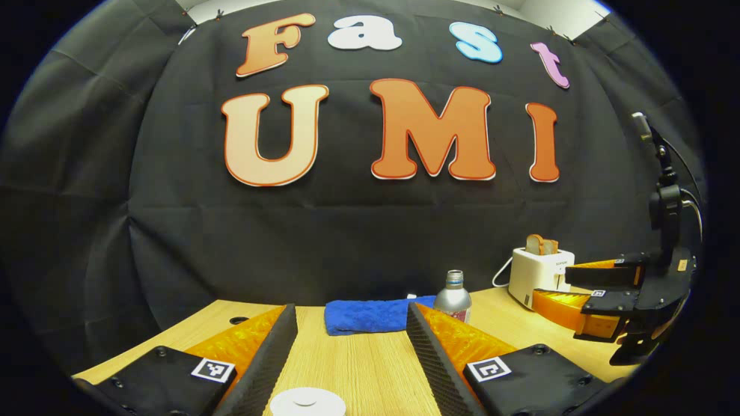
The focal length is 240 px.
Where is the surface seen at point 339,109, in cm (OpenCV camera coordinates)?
(-7.7, -29.8, 58.5)

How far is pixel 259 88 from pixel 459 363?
2.560ft

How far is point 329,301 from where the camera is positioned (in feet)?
2.103

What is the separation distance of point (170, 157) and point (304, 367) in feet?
2.382

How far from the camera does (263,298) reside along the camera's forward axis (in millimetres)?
617

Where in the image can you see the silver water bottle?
(453, 298)

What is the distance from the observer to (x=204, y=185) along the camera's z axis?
1.881ft

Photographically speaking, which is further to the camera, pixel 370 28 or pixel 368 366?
pixel 370 28

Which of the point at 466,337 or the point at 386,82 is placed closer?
the point at 466,337

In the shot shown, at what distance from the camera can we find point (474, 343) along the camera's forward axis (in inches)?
3.52

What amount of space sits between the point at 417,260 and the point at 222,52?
1.017m

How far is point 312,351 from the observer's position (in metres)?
0.391

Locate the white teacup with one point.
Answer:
[309, 411]

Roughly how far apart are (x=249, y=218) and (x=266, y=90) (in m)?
0.430

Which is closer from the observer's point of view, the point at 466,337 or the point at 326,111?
the point at 466,337

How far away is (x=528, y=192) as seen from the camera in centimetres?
62.4

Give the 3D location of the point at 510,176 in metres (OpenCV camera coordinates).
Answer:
(0.411, -0.104, 0.607)

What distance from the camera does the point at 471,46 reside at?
589 millimetres

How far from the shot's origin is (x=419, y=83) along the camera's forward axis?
579 millimetres
